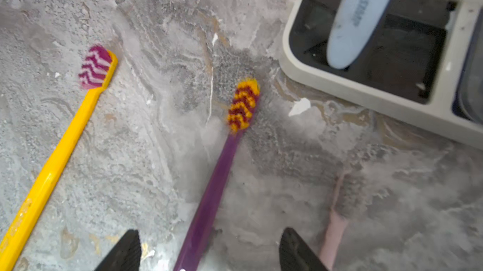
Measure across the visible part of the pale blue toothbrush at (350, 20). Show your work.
Physical size ~ 1.6 cm
Edges: (336, 14), (373, 31)
Size in pixels = sqrt((373 - 336)**2 + (31 - 14)**2) = 41 px
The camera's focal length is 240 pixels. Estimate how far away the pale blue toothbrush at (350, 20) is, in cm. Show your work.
Depth = focal length * physical size / size in pixels = 240 * 1.6 / 41 = 9.4 cm
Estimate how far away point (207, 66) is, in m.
0.143
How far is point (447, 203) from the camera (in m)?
0.110
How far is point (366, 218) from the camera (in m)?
0.115
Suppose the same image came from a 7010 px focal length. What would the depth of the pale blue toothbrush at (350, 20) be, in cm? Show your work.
Depth = focal length * physical size / size in pixels = 7010 * 1.6 / 41 = 273.6 cm
